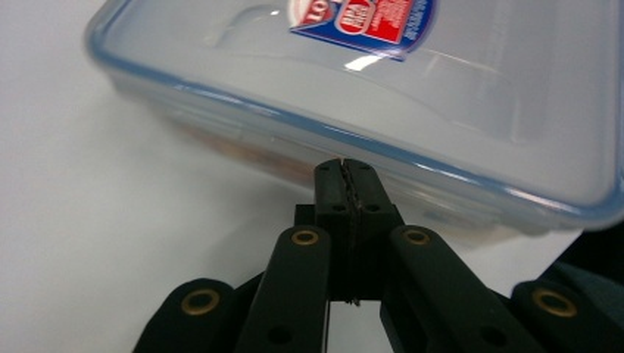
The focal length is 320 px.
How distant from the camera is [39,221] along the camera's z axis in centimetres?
16.3

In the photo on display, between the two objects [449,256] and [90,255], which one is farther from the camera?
[90,255]

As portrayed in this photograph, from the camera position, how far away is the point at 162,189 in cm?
17.0

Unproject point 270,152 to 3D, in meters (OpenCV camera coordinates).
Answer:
(-0.024, -0.014, 0.179)

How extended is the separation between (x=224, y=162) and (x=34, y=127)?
0.116 m

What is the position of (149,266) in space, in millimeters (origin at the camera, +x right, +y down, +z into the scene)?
(-79, 44, 154)

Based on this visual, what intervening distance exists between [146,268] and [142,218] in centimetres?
2.6

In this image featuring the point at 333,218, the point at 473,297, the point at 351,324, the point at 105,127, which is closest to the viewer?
the point at 473,297

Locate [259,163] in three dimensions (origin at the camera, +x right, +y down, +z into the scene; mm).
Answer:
(-29, -7, 176)

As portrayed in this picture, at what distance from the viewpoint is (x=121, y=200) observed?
0.550 feet

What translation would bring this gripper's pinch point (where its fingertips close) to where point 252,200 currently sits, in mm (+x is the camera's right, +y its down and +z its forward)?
(-41, 11, 56)

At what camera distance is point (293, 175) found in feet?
0.569

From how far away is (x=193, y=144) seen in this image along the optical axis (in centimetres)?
18.1

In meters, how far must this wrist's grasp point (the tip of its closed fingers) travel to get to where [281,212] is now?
0.062

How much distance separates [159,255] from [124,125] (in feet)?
0.269

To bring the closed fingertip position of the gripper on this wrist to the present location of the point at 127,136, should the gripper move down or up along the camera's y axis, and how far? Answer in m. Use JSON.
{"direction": "up", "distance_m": 0.025}

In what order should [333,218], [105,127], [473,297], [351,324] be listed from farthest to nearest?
[105,127] → [351,324] → [333,218] → [473,297]

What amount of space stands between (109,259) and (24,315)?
4.1cm

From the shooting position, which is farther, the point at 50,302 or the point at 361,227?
the point at 50,302

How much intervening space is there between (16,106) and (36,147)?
0.115 ft

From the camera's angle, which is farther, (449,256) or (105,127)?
(105,127)

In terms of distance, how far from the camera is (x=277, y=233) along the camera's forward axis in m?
0.161

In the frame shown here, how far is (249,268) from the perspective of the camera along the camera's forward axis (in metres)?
0.154

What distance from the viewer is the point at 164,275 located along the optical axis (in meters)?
0.153

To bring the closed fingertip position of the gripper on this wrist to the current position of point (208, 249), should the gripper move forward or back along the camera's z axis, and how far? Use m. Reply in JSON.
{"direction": "forward", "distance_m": 0.046}

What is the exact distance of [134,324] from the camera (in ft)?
0.473

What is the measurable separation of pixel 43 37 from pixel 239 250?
0.202m
